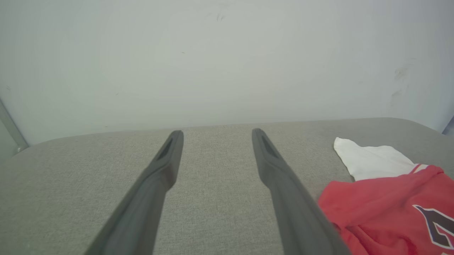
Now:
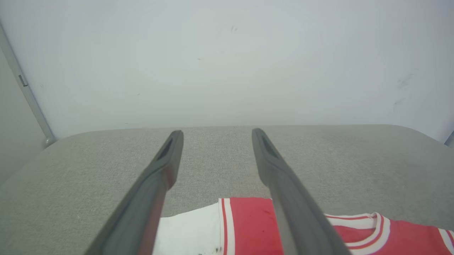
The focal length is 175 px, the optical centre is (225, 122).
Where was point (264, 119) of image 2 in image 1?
[257, 116]
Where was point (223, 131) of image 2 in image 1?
[211, 131]
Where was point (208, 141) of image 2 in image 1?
[193, 144]
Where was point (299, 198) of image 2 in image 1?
on the gripper
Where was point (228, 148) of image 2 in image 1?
[217, 150]
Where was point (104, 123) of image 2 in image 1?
[81, 126]
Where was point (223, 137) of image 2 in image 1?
[211, 138]
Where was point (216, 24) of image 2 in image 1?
[200, 13]
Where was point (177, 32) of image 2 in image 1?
[157, 22]
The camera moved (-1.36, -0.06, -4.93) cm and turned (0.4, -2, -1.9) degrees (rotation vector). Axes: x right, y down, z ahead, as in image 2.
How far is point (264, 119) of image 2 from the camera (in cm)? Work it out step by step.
Same point in image 1: (257, 116)
Lens distortion: small
Without the rotation = (257, 116) rotated by (-0.4, 2, 1.9) degrees = (264, 118)
Shift in y = 118 - 119 = -1 px, too small to triangulate
Depth ≈ 67.4 cm
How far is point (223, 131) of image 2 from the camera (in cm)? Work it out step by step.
Same point in image 1: (211, 131)
Lens distortion: small
Without the rotation = (211, 131) rotated by (-0.4, 2, 1.9) degrees = (217, 132)
Shift in x = 217 - 223 = -6 px, too small to triangulate
Depth ≈ 46.1 cm
